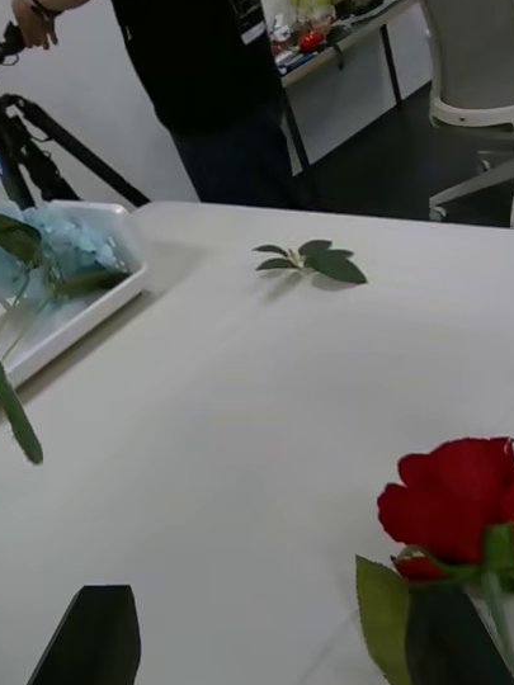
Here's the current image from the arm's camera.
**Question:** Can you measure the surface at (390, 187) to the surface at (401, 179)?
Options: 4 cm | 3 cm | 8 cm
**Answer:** 8 cm

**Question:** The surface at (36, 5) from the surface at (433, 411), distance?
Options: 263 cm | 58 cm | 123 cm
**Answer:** 123 cm

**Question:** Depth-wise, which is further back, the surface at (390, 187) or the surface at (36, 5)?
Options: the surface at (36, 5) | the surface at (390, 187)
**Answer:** the surface at (390, 187)

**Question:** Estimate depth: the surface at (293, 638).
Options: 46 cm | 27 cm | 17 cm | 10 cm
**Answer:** 27 cm

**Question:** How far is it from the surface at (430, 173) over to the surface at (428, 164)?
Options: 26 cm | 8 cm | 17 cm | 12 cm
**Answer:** 12 cm

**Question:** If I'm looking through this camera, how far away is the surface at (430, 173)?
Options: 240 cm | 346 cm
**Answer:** 240 cm

